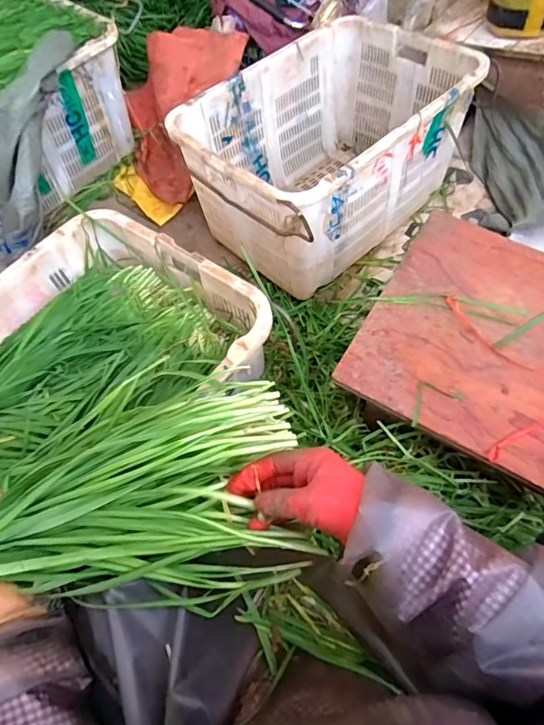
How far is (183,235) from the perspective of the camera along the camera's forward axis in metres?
1.327

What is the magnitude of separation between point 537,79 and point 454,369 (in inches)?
46.28

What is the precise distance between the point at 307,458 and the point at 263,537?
3.06 inches

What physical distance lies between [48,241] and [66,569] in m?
0.670

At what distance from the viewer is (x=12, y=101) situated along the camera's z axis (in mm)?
1024

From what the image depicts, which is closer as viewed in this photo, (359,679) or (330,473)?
(330,473)

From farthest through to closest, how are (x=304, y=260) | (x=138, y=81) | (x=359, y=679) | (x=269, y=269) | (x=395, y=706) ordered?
(x=138, y=81)
(x=269, y=269)
(x=304, y=260)
(x=359, y=679)
(x=395, y=706)

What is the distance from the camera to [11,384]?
751 millimetres

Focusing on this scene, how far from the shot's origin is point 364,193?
1032 mm

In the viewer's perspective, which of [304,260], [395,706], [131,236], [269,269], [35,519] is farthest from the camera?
[269,269]

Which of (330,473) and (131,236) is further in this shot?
(131,236)

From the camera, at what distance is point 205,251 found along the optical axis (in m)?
1.294

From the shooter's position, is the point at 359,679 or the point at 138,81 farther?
the point at 138,81

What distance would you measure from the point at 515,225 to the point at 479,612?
3.831 feet

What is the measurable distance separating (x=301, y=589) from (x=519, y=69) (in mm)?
1545

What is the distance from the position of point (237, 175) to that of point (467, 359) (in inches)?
23.22

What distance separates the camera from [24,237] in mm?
1133

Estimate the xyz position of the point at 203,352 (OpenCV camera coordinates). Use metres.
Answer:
(-0.110, -0.015, 0.723)

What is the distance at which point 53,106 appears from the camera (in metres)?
1.200

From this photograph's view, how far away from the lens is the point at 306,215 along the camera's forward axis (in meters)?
0.898

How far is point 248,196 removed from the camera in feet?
3.178

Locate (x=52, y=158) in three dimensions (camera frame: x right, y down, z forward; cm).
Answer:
(-62.7, -58.3, 128.8)

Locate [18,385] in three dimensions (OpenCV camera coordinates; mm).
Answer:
(-418, 37, 742)
